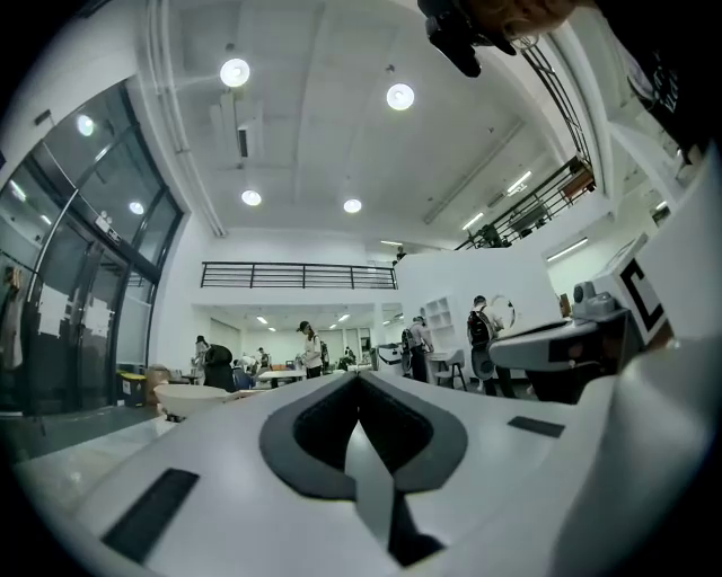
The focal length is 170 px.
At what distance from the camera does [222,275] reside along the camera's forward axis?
4.173m

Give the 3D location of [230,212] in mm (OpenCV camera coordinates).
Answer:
(-4138, -2533, 4566)

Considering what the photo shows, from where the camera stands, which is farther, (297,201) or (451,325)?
(297,201)

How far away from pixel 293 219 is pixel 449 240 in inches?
279.19

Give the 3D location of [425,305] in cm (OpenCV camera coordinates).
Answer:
(178.5, 43.3, 423.0)

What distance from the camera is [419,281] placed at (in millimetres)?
4633

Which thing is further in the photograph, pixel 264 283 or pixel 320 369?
pixel 264 283

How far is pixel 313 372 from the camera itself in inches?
109.38

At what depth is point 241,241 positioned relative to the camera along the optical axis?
4.714 m

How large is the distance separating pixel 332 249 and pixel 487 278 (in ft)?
14.992

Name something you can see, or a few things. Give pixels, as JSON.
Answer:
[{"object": "pan", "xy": [191, 394]}]

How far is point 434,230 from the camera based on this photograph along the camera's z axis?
751.8 centimetres

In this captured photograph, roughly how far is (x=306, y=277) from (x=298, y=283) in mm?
297

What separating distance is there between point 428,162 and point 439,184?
1.066 meters

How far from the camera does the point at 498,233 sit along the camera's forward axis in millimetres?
3850

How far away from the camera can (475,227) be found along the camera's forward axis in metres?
7.141

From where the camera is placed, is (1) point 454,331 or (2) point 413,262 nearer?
(1) point 454,331

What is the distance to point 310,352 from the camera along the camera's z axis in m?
2.831
